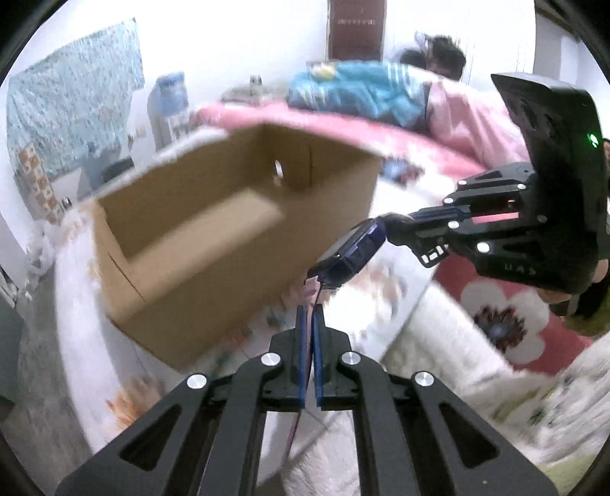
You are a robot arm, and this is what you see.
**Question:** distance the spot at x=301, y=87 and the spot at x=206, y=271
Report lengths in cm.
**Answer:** Approx. 82.1 centimeters.

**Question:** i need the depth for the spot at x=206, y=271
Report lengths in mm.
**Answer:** Approx. 152 millimeters.

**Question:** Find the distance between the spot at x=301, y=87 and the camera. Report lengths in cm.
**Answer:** Approx. 68.5 centimeters.

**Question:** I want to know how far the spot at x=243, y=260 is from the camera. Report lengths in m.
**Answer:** Approx. 0.176 meters.

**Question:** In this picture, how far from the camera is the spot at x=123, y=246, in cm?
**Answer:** Approx. 27.4 centimeters.

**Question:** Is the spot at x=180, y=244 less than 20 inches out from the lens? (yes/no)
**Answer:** Yes.

